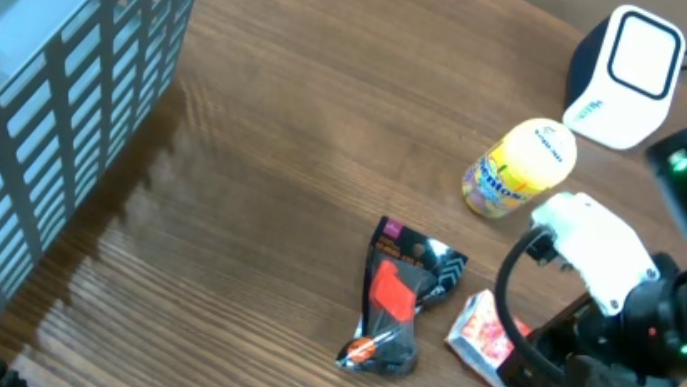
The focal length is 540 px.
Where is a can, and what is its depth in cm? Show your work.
Location: (527, 162)
Edge pixels: (465, 202), (571, 132)
Apparent size = √((571 - 465)² + (202 - 132)²) = 127 px
Actual size ≈ 10.9 cm
Distance = focal length × actual size / apparent size = 540 × 10.9 / 127 = 46.3 cm
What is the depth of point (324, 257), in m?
0.456
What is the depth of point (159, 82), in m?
0.399
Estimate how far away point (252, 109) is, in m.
0.502
